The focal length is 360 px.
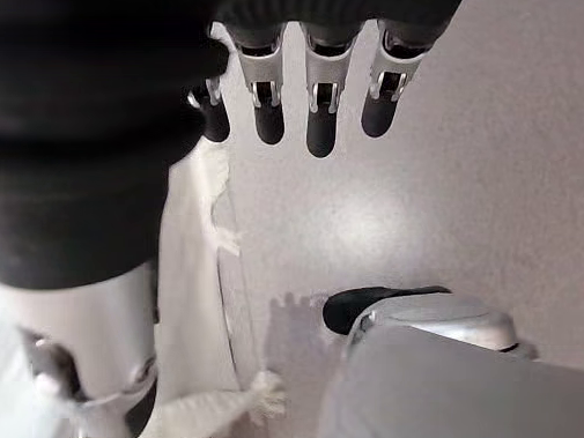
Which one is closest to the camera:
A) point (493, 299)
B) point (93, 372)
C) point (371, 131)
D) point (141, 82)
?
point (141, 82)

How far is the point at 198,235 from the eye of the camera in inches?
24.45

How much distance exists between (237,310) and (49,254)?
576 millimetres

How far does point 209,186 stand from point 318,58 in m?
0.527

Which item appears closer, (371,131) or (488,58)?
(371,131)

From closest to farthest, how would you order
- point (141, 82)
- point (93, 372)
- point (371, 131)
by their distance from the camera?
1. point (141, 82)
2. point (93, 372)
3. point (371, 131)

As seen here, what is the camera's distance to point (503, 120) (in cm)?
58.0

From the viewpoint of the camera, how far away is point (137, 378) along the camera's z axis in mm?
92

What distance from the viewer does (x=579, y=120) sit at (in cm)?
56.1

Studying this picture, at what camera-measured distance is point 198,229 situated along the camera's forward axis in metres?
0.624

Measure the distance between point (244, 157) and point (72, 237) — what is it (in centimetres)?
60.0

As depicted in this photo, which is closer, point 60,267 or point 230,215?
point 60,267

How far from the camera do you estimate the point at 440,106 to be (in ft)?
1.965

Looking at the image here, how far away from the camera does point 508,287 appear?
0.548m

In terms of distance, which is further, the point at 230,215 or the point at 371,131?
the point at 230,215

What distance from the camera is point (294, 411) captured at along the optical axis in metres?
0.565

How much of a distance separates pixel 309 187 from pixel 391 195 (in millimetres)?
132

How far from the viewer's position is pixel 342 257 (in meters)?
0.591

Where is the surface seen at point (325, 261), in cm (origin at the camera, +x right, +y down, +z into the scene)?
(5.4, 7.0, 59.5)

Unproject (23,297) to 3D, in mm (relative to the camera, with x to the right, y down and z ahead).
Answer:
(-50, 15, 65)

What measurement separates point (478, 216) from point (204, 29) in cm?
58.7

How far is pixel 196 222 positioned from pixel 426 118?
41.5 centimetres

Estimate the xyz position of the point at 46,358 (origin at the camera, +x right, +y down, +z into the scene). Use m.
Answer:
(-0.054, 0.031, 0.077)
